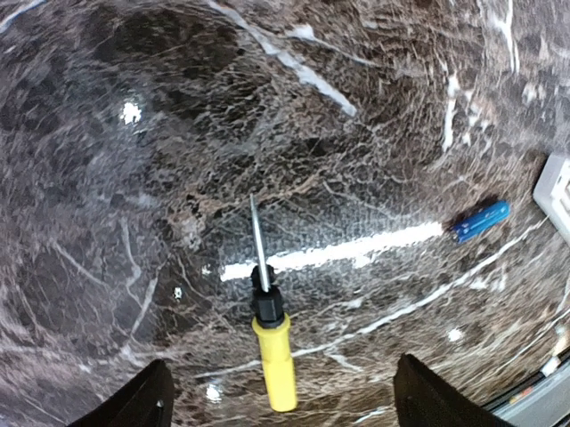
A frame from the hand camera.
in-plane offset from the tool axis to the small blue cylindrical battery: right by 11 centimeters, then up by 2 centimeters
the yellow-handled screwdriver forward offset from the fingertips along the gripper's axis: 4 centimeters
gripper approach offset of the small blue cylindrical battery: 7 centimeters
